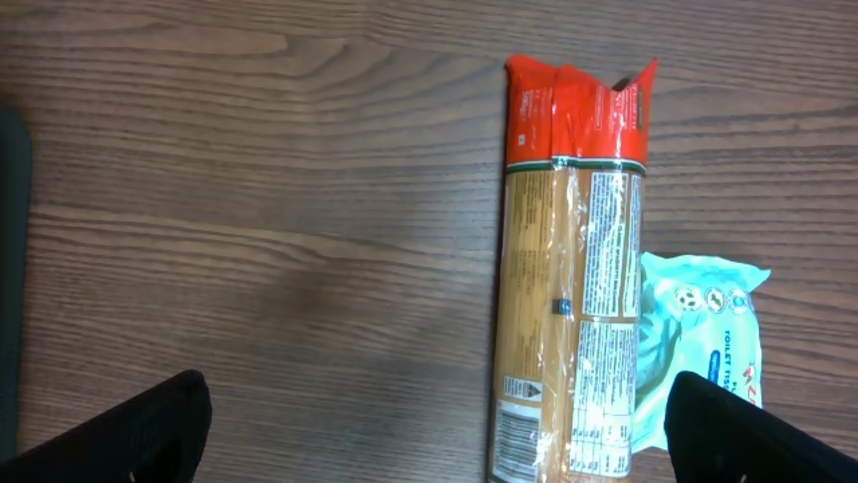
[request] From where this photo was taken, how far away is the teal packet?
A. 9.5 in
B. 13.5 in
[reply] A
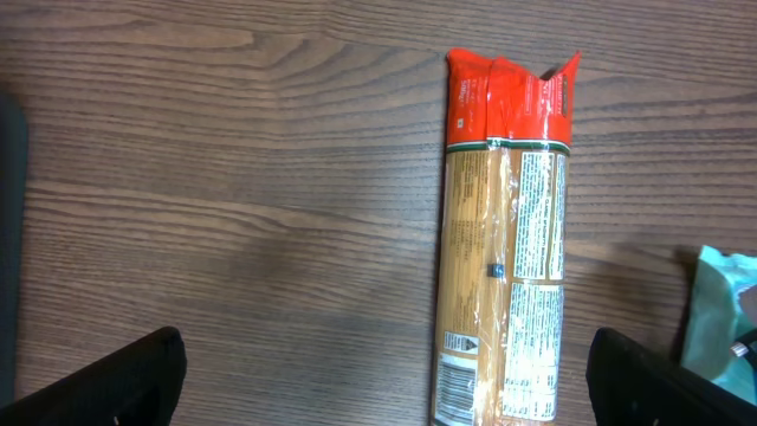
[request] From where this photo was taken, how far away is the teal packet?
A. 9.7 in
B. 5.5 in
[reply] A
